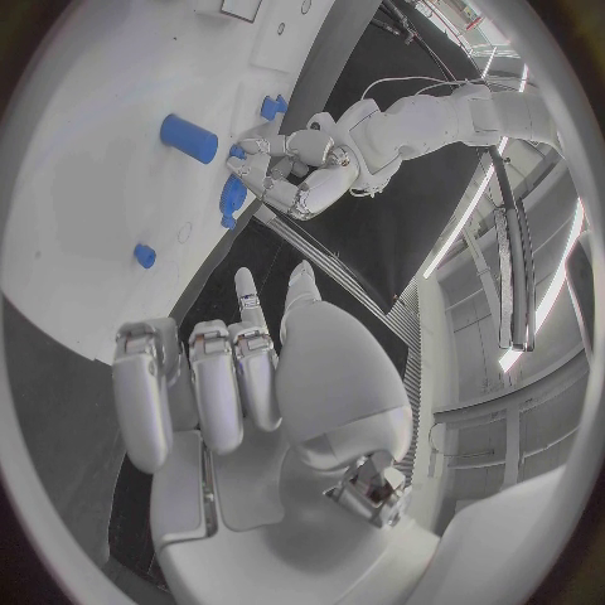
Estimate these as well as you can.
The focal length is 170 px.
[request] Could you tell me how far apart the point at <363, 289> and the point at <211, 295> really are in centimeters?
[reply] 104.6
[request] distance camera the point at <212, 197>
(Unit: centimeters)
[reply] 19.2
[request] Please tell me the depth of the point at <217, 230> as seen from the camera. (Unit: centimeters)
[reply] 26.3
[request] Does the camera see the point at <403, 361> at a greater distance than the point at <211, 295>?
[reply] Yes.
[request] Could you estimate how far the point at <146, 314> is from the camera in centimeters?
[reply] 15.0
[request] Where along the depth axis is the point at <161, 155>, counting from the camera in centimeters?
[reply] 7.8
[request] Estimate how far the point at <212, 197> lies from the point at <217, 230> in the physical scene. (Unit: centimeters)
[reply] 7.5
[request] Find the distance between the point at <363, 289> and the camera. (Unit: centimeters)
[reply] 124.8
